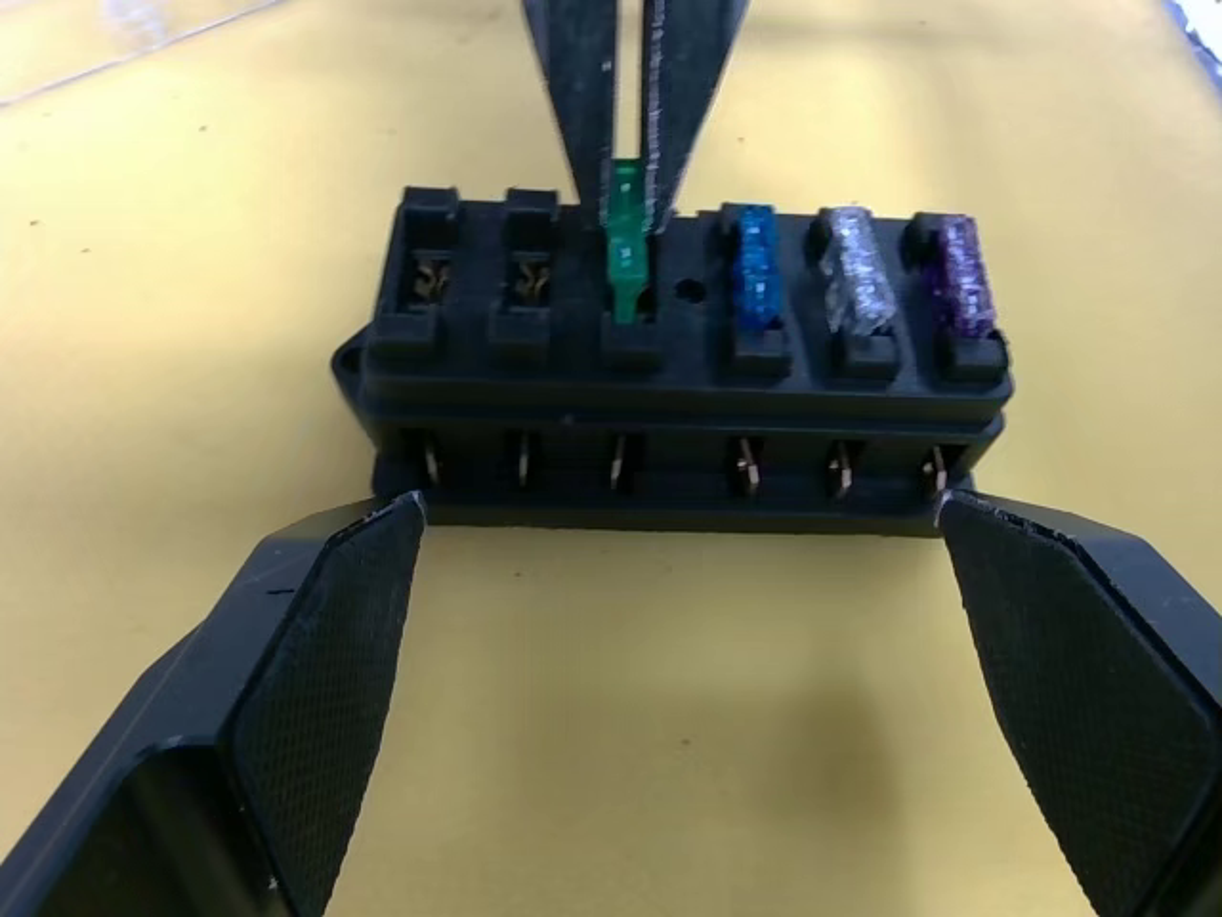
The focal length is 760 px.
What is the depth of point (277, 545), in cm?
7.4
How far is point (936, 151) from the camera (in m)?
0.17
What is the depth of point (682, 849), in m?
0.10
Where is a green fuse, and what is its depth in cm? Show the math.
Position in the image: (625, 209)
Edges: (623, 161), (630, 321)
Apparent size = √((630 - 623)² + (321 - 161)²) = 160 px
Actual size ≈ 2.3 cm
Depth = focal length × actual size / apparent size = 760 × 2.3 / 160 = 10.9 cm
